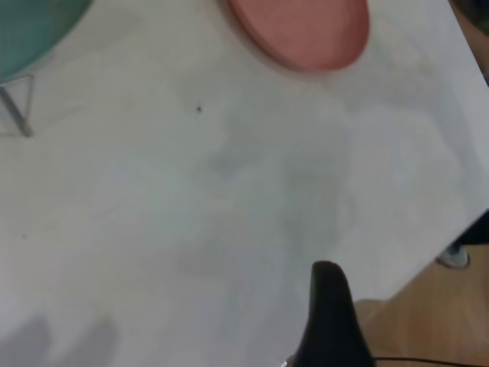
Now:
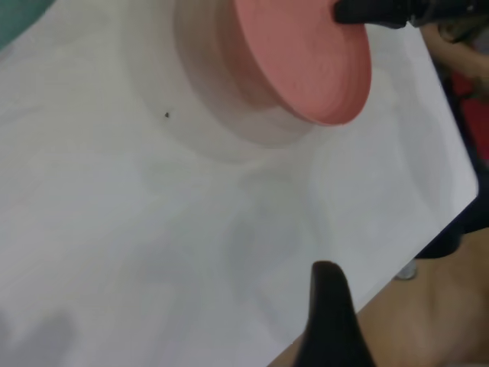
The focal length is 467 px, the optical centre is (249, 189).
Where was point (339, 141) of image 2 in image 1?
[371, 126]
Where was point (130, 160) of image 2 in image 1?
[164, 153]
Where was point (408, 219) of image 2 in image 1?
[447, 202]
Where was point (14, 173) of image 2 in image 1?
[60, 168]
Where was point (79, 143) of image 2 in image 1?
[117, 138]
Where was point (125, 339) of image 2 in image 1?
[166, 317]
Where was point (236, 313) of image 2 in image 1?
[271, 295]
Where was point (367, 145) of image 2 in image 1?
[401, 129]
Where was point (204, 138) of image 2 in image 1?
[234, 128]
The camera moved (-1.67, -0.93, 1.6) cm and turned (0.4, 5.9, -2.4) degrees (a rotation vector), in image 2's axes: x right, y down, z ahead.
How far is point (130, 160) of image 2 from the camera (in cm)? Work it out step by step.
Same point in image 1: (164, 153)
Lens distortion: small
Without the rotation = (164, 153) rotated by (-0.4, -5.9, 2.4) degrees = (115, 151)
Shift in x = 115 − 130 = -15 px
Pixels from centre = 115 − 249 = -134 px
Depth = (focal length × move right − pixels from centre × move ahead) / shift = (467 × (-1.67) − (-134) × 1.6) / (-15) = (-779.89 − (-214.4)) / (-15) = -565.49 / (-15) = 37.7 cm
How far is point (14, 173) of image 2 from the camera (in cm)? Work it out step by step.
Same point in image 1: (60, 168)
Lens distortion: small
Without the rotation = (60, 168) rotated by (-0.4, -5.9, 2.4) degrees = (3, 161)
Shift in y = 161 − 173 = -12 px
Pixels from centre = 161 − 189 = -28 px
Depth = (focal length × move down − pixels from centre × move ahead) / shift = (467 × (-0.93) − (-28) × 1.6) / (-12) = (-434.31 − (-44.8)) / (-12) = -389.51 / (-12) = 32.5 cm
